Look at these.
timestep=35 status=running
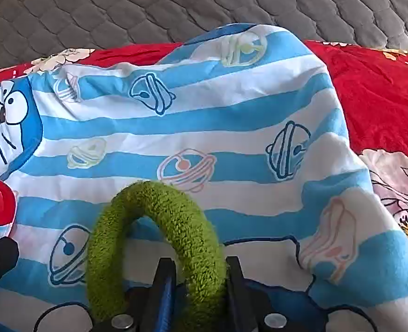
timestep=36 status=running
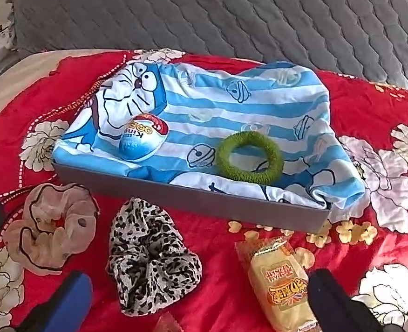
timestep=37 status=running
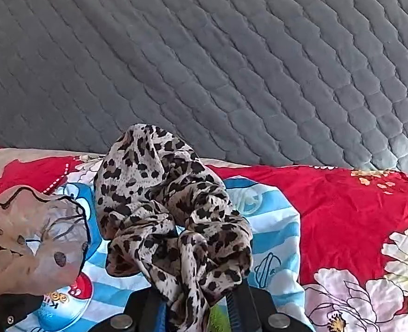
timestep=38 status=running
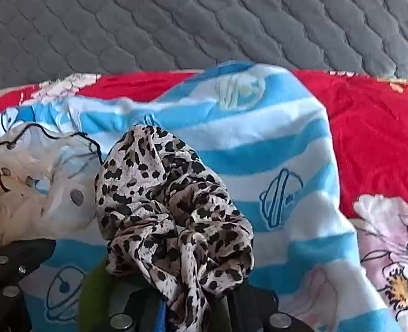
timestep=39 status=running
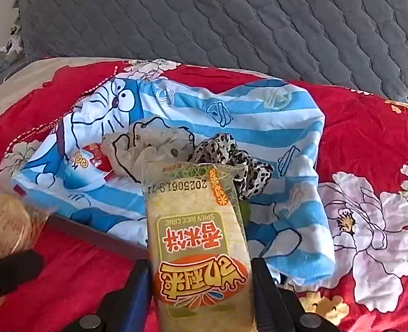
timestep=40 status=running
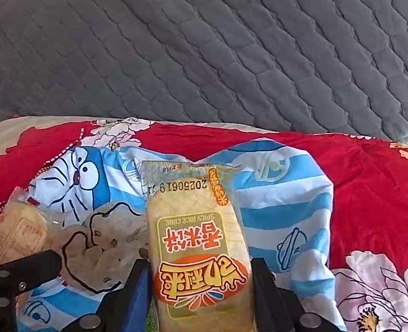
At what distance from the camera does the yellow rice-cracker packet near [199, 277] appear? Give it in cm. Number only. 10.2
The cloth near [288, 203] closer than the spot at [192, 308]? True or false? False
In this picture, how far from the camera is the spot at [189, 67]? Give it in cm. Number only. 49.0
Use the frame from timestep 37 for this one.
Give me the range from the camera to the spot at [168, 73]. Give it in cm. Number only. 51.5
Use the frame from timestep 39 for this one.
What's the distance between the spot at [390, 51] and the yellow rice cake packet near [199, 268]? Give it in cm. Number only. 55.7
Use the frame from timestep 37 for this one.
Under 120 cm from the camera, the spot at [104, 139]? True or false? True
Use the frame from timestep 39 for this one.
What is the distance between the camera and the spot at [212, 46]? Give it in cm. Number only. 55.9
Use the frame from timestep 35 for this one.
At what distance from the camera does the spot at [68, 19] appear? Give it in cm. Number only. 40.2
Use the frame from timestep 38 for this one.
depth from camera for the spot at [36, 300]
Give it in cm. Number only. 14.1
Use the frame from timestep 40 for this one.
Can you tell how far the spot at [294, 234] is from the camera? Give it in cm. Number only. 23.4
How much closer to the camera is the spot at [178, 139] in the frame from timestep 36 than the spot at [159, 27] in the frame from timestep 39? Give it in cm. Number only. 21.0
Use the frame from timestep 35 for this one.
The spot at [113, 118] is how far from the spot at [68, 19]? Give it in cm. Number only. 31.6
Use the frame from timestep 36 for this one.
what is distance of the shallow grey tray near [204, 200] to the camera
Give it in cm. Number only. 26.6
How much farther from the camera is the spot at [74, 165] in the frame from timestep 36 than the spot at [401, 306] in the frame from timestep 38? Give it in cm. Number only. 17.1
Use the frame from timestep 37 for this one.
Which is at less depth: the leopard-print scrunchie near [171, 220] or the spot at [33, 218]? leopard-print scrunchie near [171, 220]
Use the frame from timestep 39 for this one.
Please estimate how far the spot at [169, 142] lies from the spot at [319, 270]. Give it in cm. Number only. 20.5
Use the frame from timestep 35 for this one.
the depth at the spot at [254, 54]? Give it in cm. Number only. 18.7
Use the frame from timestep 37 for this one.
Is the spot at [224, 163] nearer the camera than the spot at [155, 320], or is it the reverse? spot at [155, 320]
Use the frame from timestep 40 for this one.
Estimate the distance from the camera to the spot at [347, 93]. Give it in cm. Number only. 43.4
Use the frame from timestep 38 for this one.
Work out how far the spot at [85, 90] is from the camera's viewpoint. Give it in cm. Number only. 36.1
